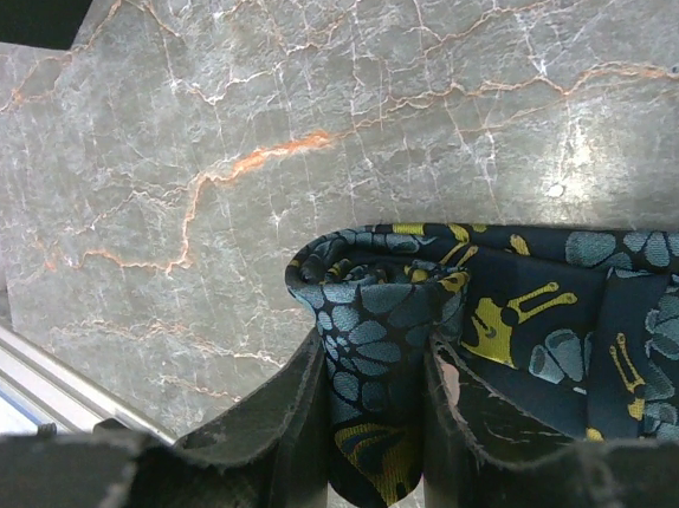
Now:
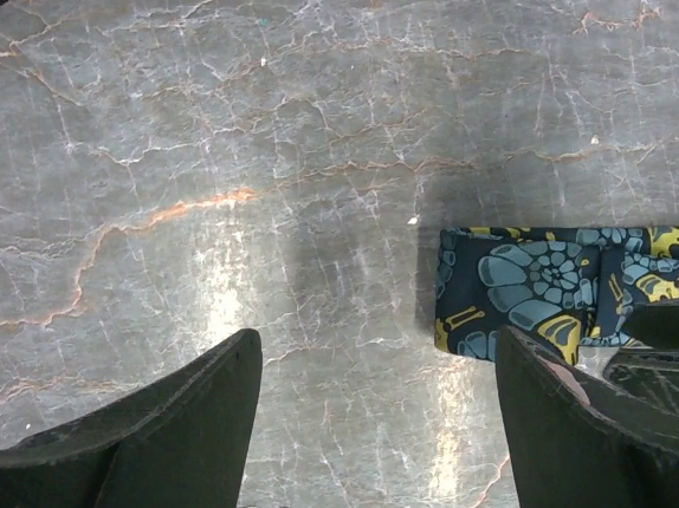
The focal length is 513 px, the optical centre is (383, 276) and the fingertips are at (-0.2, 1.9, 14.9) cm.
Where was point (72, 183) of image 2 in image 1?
[177, 127]
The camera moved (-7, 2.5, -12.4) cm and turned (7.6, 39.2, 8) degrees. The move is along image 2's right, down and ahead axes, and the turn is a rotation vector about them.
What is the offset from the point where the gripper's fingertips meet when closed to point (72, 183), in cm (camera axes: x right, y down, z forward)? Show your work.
Same point in image 1: (177, 127)
Lens distortion: small
With the camera's turn undone = (177, 127) rotated by (-7.6, -39.2, -8) degrees = (-556, 195)
Parallax in x = -556 - 72 = -628 px
Pixels from centre = -556 - 383 = -939 px
Depth = (focal length * move right - pixels from centre * move ahead) / parallax = (513 * (-7) - (-939) * (-12.4)) / (-628) = (-3591 - 11643.6) / (-628) = -15234.6 / (-628) = 24.3 cm
Right of the camera = (x - centre x) * depth / focal length = (72 - 383) * 24.3 / 513 = -14.7 cm
Down from the camera = (y - centre y) * depth / focal length = (183 - 276) * 24.3 / 513 = -4.4 cm
Offset = (right, down, depth) - fingertips = (-14.7, -4.4, 24.3) - (-0.2, 1.9, 14.9) = (-14.5, -6.3, 9.4) cm
Between the fingers? no
